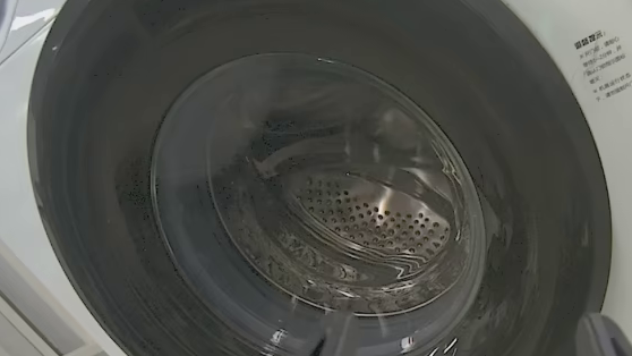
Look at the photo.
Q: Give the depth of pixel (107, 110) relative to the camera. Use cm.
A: ~47.0 centimeters
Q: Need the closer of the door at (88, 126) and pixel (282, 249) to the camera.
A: the door at (88, 126)
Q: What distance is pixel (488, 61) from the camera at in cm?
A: ~33.6 centimeters
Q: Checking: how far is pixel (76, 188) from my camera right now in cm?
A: ~50.3 centimeters
